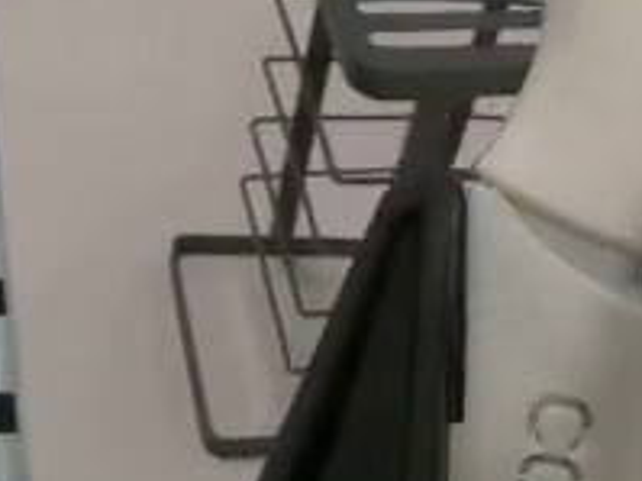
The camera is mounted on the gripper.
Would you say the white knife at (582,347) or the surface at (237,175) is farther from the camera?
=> the surface at (237,175)
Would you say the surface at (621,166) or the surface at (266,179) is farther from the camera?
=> the surface at (266,179)
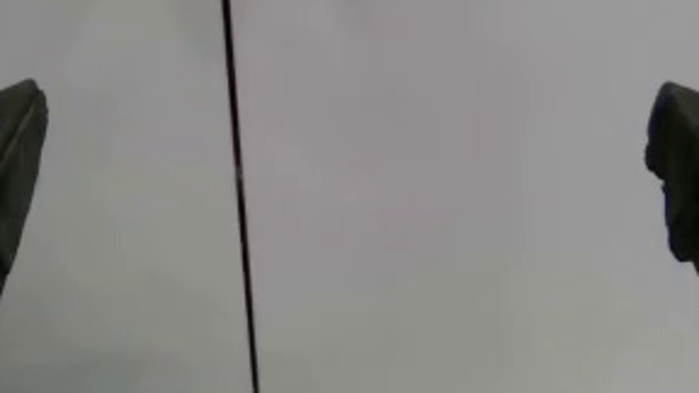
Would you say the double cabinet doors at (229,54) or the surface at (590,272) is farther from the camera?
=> the surface at (590,272)
